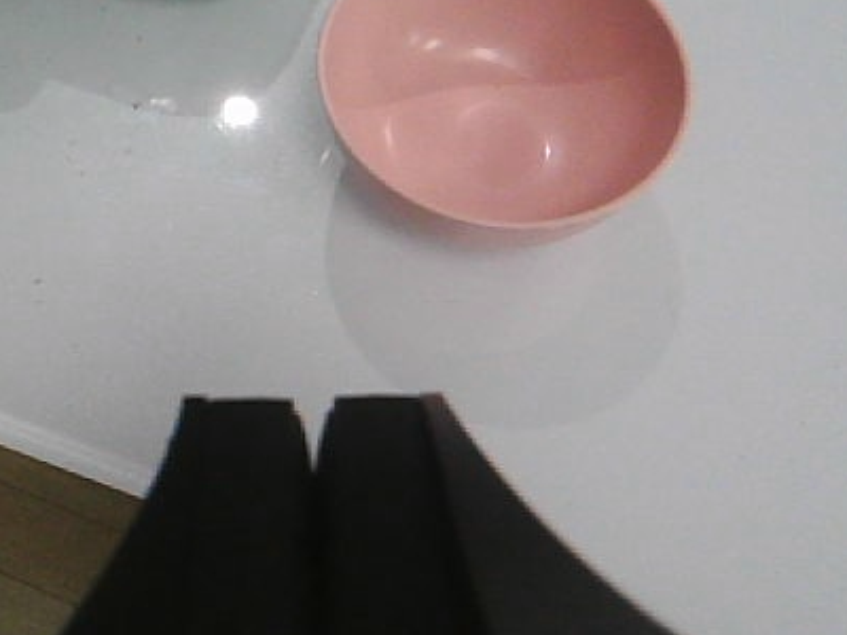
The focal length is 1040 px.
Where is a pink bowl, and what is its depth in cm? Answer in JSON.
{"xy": [505, 79], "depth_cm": 42.1}
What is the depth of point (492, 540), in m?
0.08
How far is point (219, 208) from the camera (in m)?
0.42
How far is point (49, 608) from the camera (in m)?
1.07
